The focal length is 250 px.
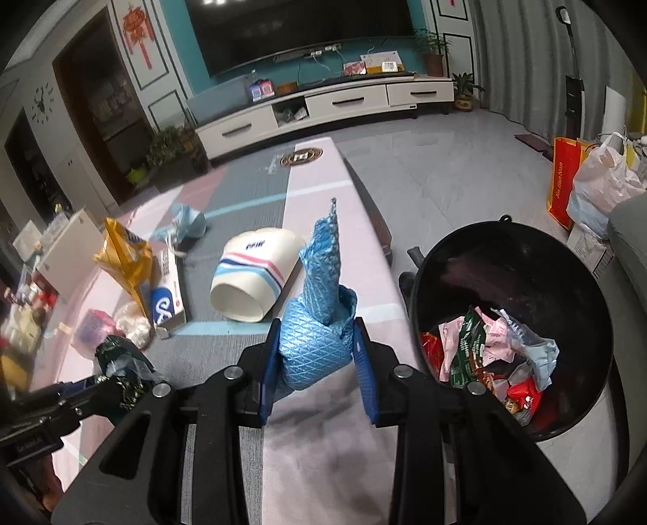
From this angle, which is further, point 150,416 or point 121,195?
point 121,195

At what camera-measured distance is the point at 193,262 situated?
0.30 metres

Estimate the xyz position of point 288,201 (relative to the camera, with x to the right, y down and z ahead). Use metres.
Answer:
(-0.044, -0.085, 0.339)

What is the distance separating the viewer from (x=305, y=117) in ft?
5.29

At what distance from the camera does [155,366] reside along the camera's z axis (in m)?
0.20

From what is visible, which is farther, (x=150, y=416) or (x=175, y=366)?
(x=175, y=366)

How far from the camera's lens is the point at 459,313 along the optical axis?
0.31 metres

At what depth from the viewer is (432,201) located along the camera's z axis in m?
0.92

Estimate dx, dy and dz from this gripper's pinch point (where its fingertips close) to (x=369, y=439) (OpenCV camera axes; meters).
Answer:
(0.031, 0.081, 0.003)

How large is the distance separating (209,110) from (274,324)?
1.99m

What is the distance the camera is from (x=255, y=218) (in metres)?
0.33

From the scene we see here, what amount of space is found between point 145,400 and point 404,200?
1040 mm

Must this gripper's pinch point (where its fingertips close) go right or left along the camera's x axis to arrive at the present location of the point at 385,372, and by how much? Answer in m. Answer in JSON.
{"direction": "right", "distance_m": 0.022}

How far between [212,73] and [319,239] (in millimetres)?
2127

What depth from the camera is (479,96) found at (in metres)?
1.64

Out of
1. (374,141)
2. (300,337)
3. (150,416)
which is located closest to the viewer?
(150,416)

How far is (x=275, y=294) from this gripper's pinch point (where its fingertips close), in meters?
0.09

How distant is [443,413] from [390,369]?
0.087 feet

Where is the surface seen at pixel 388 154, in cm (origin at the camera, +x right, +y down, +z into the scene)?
(38.0, -60.3, 126.9)

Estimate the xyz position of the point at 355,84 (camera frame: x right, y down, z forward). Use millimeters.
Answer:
(250, -1269, 1429)

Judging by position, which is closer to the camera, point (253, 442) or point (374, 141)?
point (253, 442)

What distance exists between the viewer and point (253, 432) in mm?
149

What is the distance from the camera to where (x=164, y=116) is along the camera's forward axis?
1.58 m

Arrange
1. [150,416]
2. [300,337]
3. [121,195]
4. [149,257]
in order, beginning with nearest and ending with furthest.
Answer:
[150,416], [300,337], [149,257], [121,195]

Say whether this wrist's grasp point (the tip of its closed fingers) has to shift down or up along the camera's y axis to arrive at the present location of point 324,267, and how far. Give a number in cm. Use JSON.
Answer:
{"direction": "up", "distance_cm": 3.5}

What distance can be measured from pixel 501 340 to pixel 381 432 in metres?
0.23

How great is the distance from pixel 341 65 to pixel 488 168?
1.37 meters
